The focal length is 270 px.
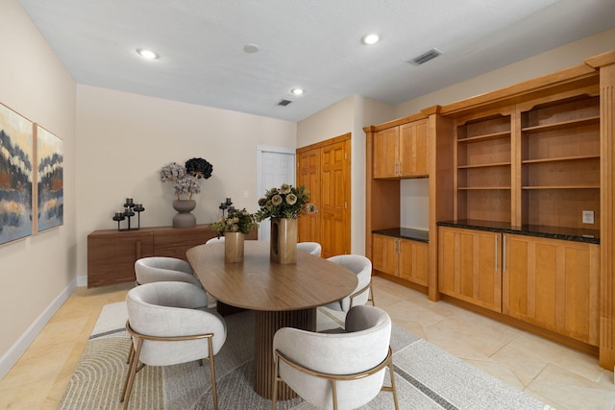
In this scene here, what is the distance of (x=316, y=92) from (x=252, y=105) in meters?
1.14

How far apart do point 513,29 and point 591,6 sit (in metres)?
0.49

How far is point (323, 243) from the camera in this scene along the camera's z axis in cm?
462

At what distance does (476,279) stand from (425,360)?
1.24m

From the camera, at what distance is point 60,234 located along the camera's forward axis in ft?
9.87

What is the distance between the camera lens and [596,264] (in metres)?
2.03

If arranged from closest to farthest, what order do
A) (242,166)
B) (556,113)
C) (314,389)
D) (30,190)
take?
(314,389) → (30,190) → (556,113) → (242,166)

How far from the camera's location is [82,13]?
2.19 metres

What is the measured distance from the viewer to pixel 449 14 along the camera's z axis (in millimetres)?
2205

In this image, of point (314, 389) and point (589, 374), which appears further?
point (589, 374)

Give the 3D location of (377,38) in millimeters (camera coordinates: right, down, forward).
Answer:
(661, -1578, 2525)

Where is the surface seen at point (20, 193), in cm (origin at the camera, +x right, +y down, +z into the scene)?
(-222, -9, 206)

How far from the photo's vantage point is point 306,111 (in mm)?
4680

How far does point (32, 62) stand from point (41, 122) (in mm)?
513

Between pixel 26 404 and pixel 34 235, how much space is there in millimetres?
1371

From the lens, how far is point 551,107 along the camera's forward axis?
108 inches

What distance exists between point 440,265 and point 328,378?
258 cm

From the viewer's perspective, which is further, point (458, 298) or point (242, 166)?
point (242, 166)

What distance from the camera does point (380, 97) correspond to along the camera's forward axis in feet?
13.3

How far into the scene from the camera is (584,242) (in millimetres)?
2072

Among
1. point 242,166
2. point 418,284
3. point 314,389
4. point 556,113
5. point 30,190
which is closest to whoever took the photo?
point 314,389

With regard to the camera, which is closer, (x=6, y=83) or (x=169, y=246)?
(x=6, y=83)

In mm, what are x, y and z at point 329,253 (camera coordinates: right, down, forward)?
(364, 809, 4480)
